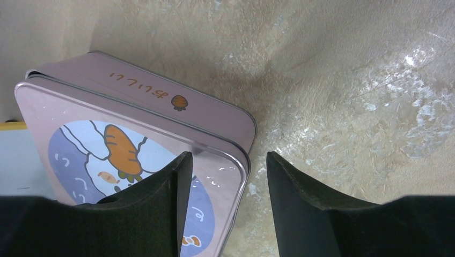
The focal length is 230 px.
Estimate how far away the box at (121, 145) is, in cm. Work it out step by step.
Real span ~ 17.9 cm
Opposite edges: (18, 103), (241, 194)
Span in the image = sqrt((241 - 18)**2 + (194 - 103)**2) = 241 px
Distance from the camera = focal length * real span / span in the image = 230 * 17.9 / 241 = 17.1 cm
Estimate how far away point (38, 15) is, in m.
0.219
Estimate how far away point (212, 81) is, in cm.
19.2
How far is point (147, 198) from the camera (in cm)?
7.5
